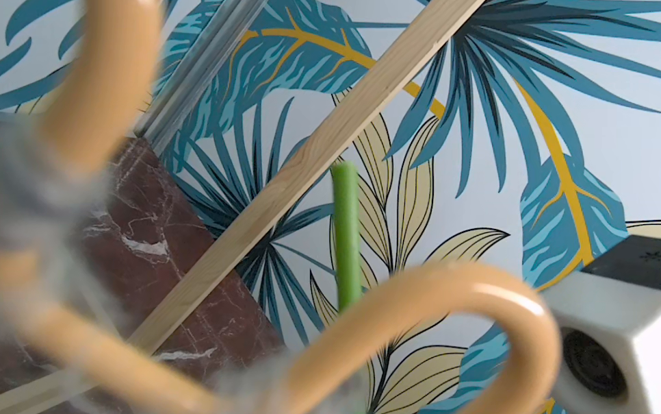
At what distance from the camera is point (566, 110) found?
1.804 feet

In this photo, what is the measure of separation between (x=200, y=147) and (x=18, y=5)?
31.1 centimetres

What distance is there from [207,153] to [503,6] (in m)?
0.494

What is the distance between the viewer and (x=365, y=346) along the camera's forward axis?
2.64 inches

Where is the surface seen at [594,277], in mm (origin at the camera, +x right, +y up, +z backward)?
(72, -18, -121)

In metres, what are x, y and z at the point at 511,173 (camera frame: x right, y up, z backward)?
(0.233, 0.039, -0.579)

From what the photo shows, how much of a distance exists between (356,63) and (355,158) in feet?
0.414

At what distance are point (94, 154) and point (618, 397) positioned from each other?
0.398ft

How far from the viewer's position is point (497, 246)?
0.590m

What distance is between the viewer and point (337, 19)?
677 mm

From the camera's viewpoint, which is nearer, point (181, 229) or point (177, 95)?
point (181, 229)

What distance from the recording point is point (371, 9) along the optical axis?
655 mm

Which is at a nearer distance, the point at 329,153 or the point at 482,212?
the point at 329,153

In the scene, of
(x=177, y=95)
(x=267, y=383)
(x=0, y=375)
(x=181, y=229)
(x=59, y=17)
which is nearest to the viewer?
(x=267, y=383)

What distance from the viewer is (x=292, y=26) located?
70.9 centimetres

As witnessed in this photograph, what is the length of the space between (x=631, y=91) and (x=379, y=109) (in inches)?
14.31

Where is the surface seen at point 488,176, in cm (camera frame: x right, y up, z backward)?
(20.8, 3.6, -59.1)

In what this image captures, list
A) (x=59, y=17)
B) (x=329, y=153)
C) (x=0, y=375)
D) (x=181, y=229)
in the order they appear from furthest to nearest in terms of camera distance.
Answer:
(x=181, y=229)
(x=59, y=17)
(x=0, y=375)
(x=329, y=153)

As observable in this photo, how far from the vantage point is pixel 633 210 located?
20.60 inches

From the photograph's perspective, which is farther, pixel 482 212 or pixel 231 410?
pixel 482 212

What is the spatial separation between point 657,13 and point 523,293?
59.8 cm

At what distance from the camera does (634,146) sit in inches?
20.48

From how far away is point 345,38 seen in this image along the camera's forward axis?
673 millimetres
